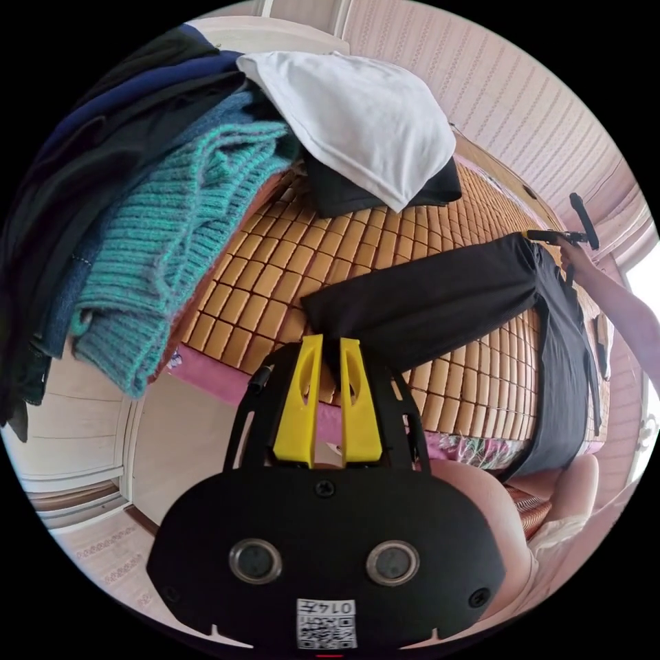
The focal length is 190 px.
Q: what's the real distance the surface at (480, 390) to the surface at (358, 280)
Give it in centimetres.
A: Roughly 23.2 cm.
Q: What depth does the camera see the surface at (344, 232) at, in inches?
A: It's roughly 10.6 in from the lens.
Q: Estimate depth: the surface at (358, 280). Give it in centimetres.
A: 24.0 cm from the camera.
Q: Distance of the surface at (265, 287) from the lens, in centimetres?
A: 22.4 cm.
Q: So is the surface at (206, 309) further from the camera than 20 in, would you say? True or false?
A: false
